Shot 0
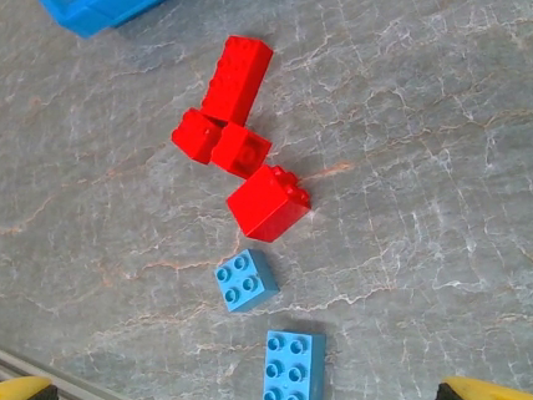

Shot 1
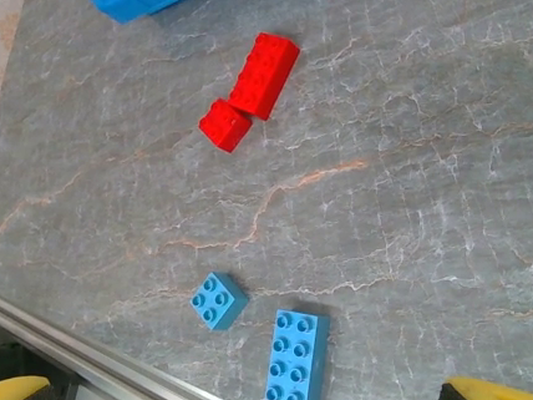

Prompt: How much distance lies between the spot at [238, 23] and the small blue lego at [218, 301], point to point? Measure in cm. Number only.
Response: 24.8

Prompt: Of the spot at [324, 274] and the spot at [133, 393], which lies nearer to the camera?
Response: spot at [324, 274]

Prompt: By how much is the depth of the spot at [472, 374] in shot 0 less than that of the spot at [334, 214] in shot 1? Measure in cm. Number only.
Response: 9.2

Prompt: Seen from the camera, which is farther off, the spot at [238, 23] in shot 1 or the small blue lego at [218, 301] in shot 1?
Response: spot at [238, 23] in shot 1

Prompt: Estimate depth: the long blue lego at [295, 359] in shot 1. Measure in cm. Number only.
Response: 31.8

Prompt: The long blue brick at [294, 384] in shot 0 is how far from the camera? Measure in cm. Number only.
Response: 28.8

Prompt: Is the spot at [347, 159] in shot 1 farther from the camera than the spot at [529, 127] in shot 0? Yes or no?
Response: Yes

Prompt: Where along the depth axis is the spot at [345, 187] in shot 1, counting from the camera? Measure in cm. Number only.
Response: 34.7

